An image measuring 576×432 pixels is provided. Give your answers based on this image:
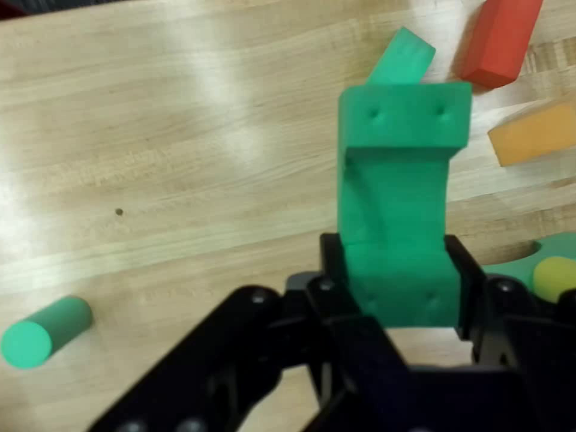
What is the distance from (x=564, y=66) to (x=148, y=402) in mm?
471

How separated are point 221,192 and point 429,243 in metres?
0.278

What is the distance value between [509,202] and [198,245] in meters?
0.300

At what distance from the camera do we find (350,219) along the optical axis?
0.152 metres

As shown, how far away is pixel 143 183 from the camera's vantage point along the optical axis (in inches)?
15.89

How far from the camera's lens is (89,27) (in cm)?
39.3

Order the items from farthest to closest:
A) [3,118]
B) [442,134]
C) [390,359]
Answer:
[3,118] → [442,134] → [390,359]

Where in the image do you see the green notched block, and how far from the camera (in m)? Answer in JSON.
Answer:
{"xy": [398, 192], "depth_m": 0.150}

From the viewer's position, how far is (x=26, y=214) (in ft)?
1.324

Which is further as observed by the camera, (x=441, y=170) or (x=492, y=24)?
(x=492, y=24)

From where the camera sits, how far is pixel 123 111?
0.398 metres

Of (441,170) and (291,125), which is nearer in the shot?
(441,170)

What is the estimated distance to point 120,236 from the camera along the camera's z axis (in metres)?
0.407

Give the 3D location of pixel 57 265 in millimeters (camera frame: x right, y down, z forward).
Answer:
(-206, 45, 407)

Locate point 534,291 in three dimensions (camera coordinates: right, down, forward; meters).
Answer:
(0.198, 0.060, 0.343)

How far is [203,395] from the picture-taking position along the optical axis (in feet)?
0.281

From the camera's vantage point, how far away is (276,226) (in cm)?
41.0

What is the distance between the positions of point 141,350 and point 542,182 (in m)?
0.414
